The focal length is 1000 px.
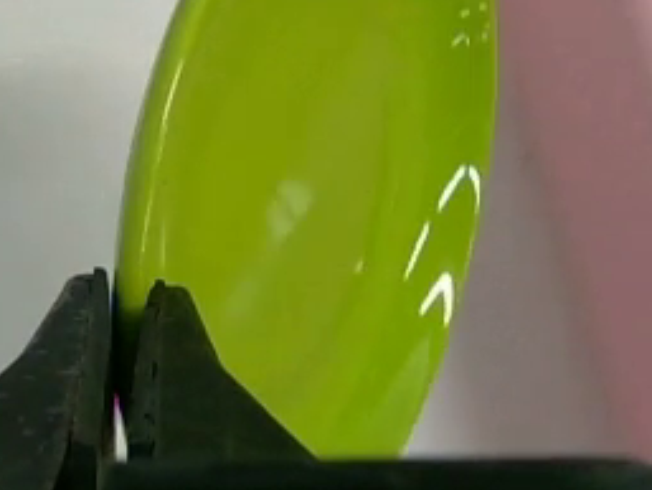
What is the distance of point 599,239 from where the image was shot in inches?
16.08

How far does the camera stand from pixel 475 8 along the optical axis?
21.6cm

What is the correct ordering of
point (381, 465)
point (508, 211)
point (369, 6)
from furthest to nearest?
point (508, 211)
point (369, 6)
point (381, 465)

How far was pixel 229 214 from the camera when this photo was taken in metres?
0.176

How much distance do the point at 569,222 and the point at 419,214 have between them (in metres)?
0.230

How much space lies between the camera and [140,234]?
0.439ft

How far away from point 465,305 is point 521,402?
0.157 feet

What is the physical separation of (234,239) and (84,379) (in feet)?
0.263

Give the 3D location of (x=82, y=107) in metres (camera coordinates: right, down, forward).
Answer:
(-0.102, -0.058, 0.407)

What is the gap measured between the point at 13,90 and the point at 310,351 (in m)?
0.248

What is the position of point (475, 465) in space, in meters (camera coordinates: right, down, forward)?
(0.005, 0.008, 0.036)

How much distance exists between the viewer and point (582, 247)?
17.07 inches

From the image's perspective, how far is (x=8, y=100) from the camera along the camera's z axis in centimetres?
39.9

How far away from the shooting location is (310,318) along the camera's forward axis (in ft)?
0.669

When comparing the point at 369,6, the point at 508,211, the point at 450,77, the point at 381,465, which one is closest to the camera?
the point at 381,465

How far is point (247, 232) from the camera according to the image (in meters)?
0.182

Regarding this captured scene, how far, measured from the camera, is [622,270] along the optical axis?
39.5 centimetres

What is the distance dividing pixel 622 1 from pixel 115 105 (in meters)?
0.203

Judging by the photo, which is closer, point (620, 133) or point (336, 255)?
point (336, 255)

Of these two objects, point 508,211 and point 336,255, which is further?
point 508,211

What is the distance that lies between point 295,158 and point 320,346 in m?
0.041

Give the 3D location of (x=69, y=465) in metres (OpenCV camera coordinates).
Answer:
(-0.020, 0.018, 0.078)
